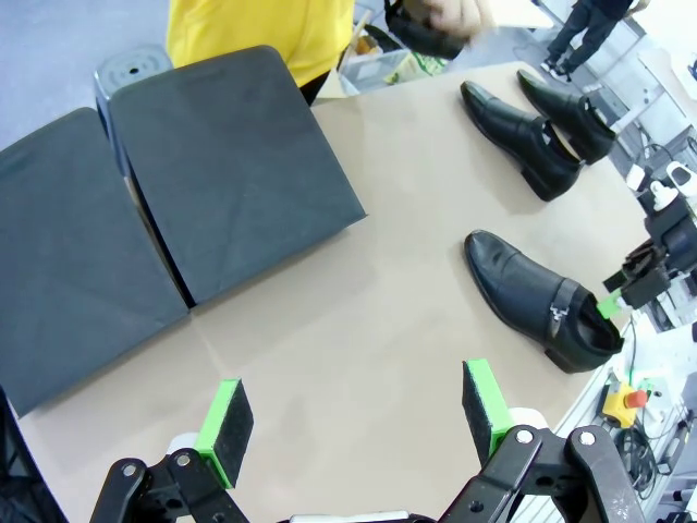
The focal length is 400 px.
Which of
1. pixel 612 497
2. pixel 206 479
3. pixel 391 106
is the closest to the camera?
pixel 612 497

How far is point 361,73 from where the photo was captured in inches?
74.27

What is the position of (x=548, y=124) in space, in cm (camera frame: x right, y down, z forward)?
(33.4, -24.4, 59.0)

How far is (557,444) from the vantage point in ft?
0.30

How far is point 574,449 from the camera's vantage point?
8.2 cm

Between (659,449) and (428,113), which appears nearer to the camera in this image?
(428,113)

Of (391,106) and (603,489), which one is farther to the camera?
(391,106)

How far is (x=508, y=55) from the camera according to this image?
2748mm

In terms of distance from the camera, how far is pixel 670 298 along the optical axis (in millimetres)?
2133

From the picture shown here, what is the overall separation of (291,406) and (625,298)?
16.32 inches

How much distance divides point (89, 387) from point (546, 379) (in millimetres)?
587

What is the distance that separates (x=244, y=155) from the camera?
39.5 cm

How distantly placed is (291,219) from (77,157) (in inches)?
9.30

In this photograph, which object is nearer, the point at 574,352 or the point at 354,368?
the point at 354,368

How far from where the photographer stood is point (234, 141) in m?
0.39

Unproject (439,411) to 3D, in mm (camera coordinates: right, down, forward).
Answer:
(105, 173, 451)

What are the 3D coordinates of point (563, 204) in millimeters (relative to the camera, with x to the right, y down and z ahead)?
(399, -120, 672)

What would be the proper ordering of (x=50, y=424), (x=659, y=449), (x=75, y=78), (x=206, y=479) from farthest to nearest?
(x=75, y=78), (x=659, y=449), (x=50, y=424), (x=206, y=479)

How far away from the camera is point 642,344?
0.75 meters

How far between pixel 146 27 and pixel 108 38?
0.22 meters

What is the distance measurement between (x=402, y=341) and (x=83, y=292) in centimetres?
35.6

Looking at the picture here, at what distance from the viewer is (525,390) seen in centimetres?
49.8

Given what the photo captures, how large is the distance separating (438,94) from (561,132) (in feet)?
1.06
